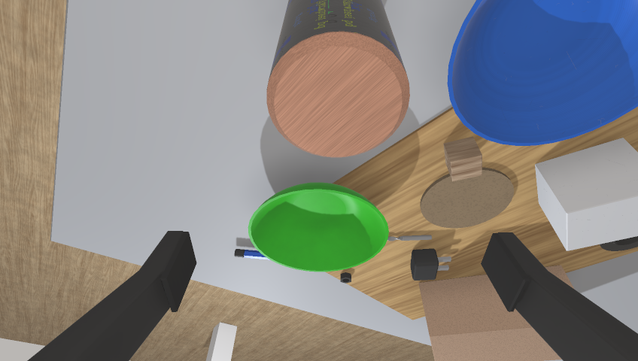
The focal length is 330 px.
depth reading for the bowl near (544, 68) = 0.26 m
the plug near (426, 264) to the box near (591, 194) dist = 0.19 m
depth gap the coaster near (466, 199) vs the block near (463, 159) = 0.07 m
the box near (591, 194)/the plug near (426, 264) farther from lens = the plug
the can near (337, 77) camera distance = 0.14 m
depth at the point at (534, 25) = 0.23 m
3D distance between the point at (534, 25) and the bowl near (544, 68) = 0.04 m
